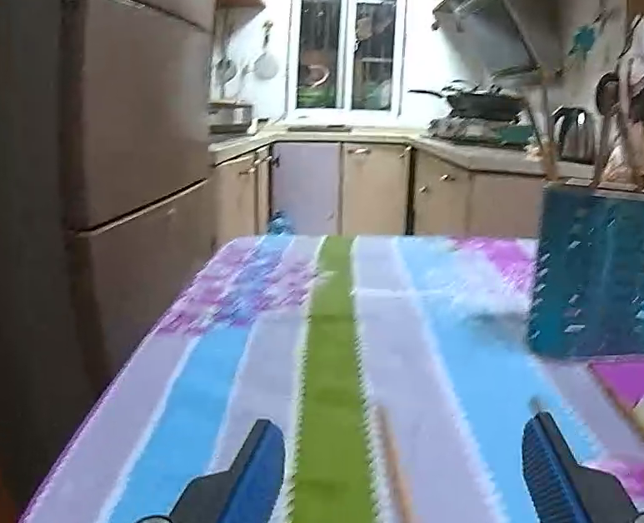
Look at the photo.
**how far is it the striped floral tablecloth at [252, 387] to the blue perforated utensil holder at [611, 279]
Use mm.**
283

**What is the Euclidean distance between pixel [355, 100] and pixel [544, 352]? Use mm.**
3310

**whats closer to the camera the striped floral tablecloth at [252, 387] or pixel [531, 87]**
striped floral tablecloth at [252, 387]

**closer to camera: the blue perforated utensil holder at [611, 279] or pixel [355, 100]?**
blue perforated utensil holder at [611, 279]

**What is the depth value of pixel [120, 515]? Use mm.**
224

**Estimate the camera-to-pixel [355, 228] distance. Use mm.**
3119

